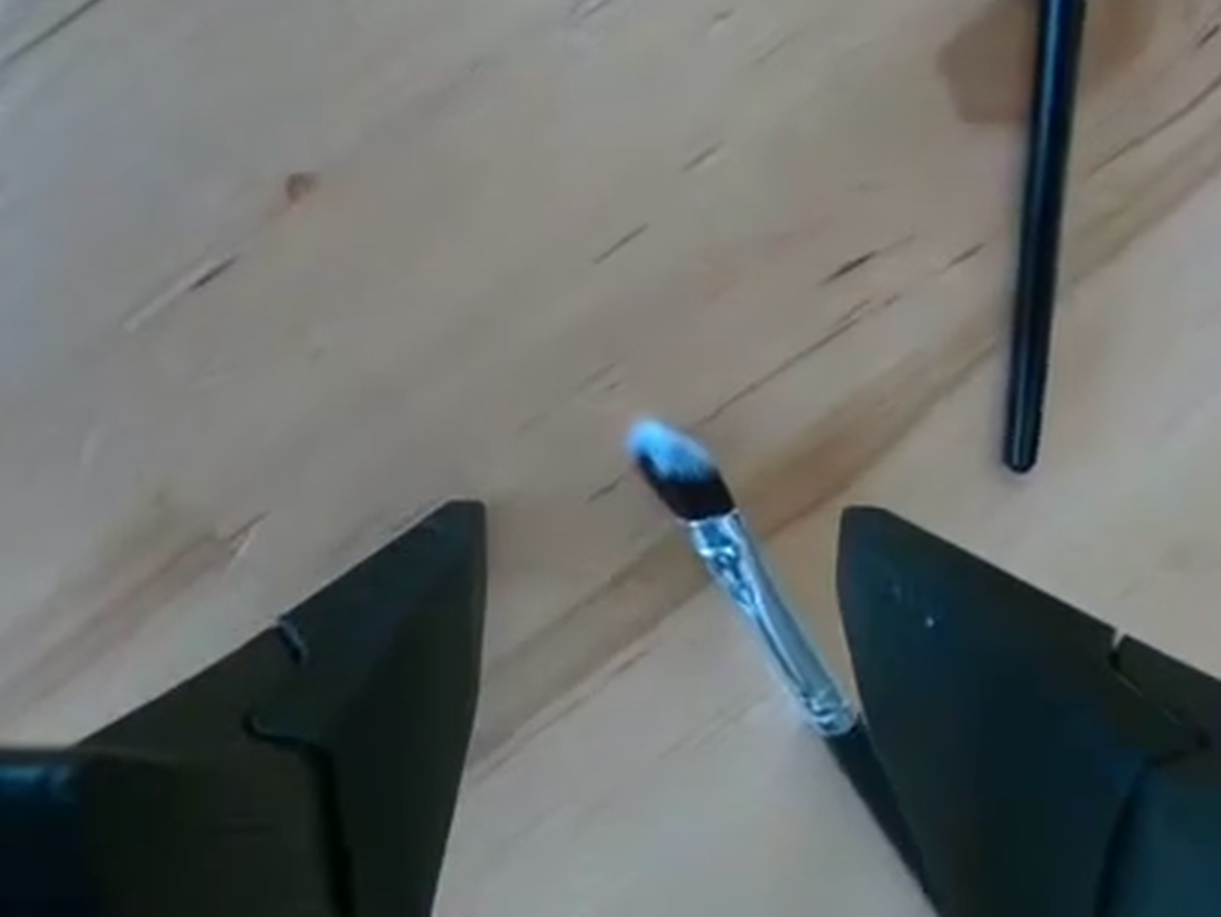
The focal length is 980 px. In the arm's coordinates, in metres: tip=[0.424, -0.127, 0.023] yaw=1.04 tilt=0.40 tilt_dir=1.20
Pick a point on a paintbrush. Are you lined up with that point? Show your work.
Paintbrush: pixel (738, 575)
Going straight down, the gripper lands at: (632, 530)
Gap right in the picture ≈ 0.014 m
Gap up in the picture ≈ -0.009 m
Picture right, in the arm's axes = (cos(yaw), sin(yaw)) = (cos(1.04), sin(1.04)) = (0.506, 0.862)
Picture up, in the arm's axes = (-sin(yaw), cos(yaw)) = (-0.862, 0.506)
Move = gap right * picture right + gap up * picture up = 0.014 * (0.506, 0.862) + (-0.009) * (-0.862, 0.506) = (0.015, 0.008) m
Goal = tip + move = (0.424, -0.127) + (0.015, 0.008) = (0.439, -0.119) m
Length of the move = sqrt(0.015^2 + 0.008^2) = 0.017 m
Lined up (within 0.02 m)? 0.017 < 0.02, so yes
